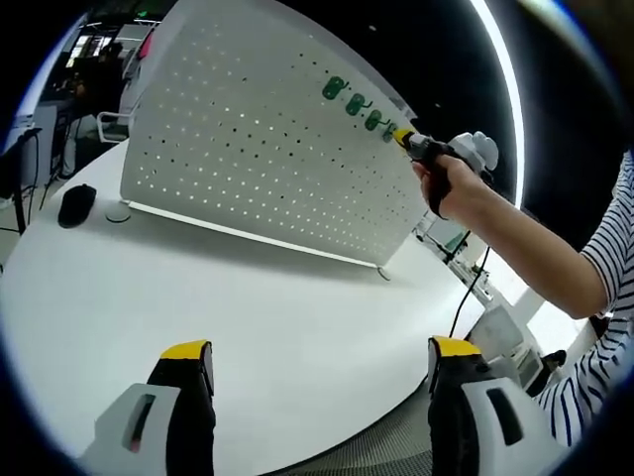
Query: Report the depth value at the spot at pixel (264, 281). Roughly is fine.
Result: 326 millimetres
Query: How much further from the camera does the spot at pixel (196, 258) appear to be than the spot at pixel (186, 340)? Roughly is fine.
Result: 102 millimetres
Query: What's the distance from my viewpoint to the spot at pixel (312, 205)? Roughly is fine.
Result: 410 millimetres
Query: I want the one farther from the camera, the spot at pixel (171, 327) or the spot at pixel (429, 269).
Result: the spot at pixel (429, 269)
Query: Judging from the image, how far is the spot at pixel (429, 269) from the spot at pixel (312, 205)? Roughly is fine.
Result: 990 millimetres
